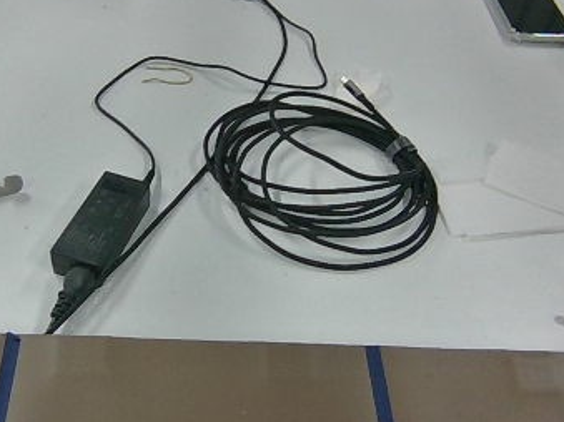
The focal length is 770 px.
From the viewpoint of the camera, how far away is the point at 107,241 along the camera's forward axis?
0.63 meters

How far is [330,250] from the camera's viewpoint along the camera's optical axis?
68.5cm

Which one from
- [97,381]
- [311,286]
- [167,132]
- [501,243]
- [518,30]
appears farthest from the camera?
[518,30]

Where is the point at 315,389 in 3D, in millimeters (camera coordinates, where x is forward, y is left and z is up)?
(499, -21, -114)

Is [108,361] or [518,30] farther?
[518,30]

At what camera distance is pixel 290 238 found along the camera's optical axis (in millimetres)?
690

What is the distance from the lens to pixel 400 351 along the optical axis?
525 mm

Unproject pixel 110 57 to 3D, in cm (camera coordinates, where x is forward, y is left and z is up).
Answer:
(86.0, 19.3, 17.4)

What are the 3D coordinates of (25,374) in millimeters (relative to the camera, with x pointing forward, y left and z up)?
(483, 162, -104)

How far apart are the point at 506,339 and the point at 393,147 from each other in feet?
0.74

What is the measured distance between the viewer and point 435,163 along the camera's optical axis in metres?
0.78

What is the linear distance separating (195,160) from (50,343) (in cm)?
29.5

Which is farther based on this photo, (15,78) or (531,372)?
(15,78)

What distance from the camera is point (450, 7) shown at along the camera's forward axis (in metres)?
1.00

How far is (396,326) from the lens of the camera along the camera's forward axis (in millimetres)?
636

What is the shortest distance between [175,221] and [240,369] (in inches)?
8.76

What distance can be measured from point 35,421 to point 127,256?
21.3cm

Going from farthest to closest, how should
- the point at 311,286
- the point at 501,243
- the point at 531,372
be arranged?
the point at 501,243 > the point at 311,286 > the point at 531,372

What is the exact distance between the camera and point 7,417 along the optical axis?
0.46 metres

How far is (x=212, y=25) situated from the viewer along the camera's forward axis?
3.037 ft

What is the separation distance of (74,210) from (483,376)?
1.238 ft

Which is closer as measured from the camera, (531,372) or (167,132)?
(531,372)

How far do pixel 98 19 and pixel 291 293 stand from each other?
1.511 feet
